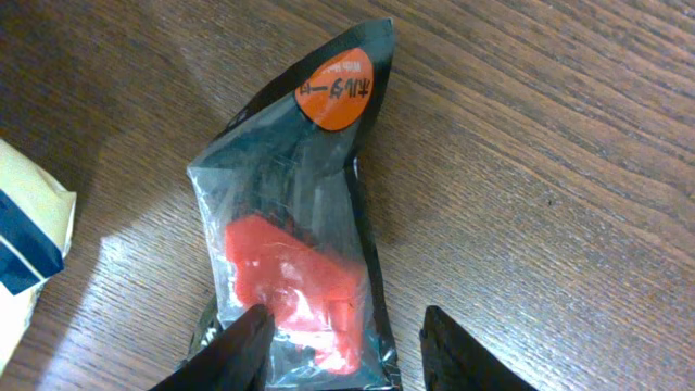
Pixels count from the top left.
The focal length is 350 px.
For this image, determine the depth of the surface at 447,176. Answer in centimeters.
Approximately 11.3 cm
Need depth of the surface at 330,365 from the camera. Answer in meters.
Approximately 0.098 m
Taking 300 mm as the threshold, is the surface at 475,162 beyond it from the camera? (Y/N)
N
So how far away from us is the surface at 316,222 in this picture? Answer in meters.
Approximately 0.093 m
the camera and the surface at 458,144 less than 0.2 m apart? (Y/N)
Y
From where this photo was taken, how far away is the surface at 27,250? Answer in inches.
Approximately 3.4 in
